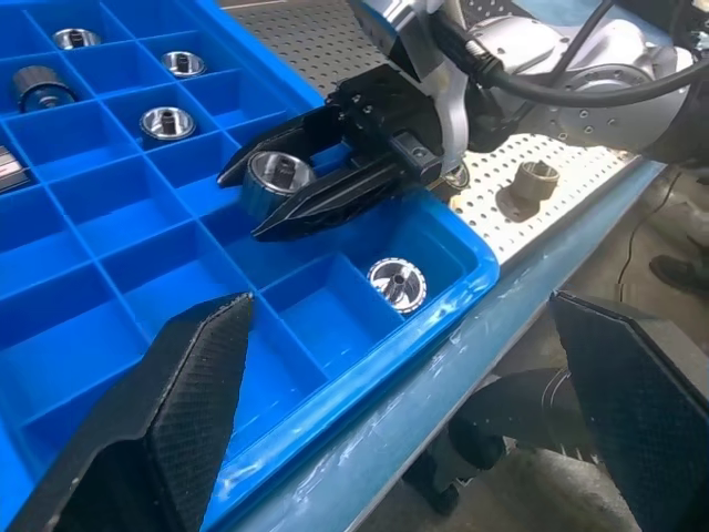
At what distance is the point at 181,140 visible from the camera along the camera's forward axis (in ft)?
0.903

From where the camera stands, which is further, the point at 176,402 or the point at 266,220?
the point at 266,220

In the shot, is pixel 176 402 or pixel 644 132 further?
pixel 644 132

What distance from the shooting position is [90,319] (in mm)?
209

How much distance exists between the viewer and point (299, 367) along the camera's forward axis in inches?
8.11

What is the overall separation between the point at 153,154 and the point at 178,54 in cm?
11.9

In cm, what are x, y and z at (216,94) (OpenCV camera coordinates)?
(-10.2, -12.8, 31.4)

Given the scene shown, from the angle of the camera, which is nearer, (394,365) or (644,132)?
(394,365)

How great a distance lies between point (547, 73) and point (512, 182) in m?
0.149

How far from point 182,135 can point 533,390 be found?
46.9 cm

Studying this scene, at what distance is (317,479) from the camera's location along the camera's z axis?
20.2cm

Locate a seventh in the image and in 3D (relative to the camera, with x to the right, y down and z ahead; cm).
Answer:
[268,173], at (-4.2, -4.6, 20.6)

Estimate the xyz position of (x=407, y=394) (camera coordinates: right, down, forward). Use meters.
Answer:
(0.028, 0.069, 0.237)

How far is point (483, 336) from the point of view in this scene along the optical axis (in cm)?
27.6

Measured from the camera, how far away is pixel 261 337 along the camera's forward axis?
222 millimetres

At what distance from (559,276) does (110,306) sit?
307mm

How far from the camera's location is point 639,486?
2.84 inches

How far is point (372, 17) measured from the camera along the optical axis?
0.568 feet
